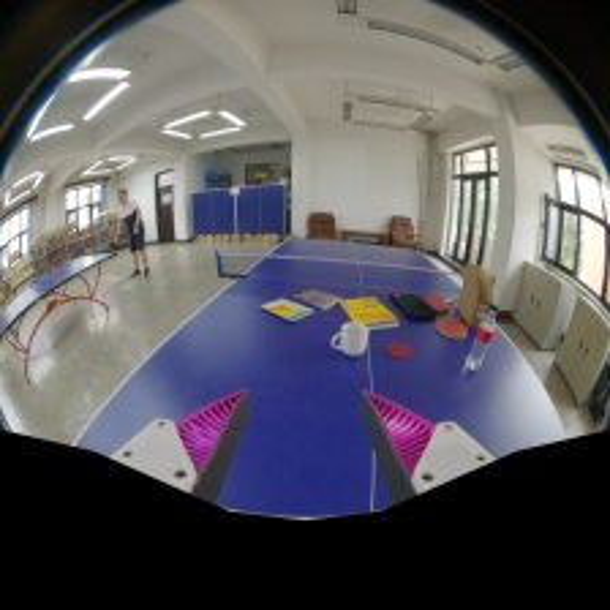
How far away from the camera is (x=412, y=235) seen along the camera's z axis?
228.97 inches

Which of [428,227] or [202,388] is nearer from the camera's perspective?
[202,388]

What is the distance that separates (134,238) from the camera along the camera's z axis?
142.36 inches

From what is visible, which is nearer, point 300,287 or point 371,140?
point 300,287

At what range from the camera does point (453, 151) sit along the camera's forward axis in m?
4.062

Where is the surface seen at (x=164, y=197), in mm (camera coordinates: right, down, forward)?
(-4833, -3675, 6519)

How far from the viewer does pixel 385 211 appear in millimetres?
5979

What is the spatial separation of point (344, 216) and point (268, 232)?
2167 mm

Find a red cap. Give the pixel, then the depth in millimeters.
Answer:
(398, 352), 776 millimeters

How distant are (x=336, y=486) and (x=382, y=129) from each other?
23.600 feet

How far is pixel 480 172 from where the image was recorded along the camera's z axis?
3.246 metres

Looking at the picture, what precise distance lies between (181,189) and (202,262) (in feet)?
11.488

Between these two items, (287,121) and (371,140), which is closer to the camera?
(287,121)

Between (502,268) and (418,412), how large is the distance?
3279mm

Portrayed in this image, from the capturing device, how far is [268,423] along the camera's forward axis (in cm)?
51.8

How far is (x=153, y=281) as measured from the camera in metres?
3.764

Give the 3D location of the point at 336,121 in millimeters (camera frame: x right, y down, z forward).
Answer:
(844, -4990, 5008)

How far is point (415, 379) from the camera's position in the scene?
65.1cm
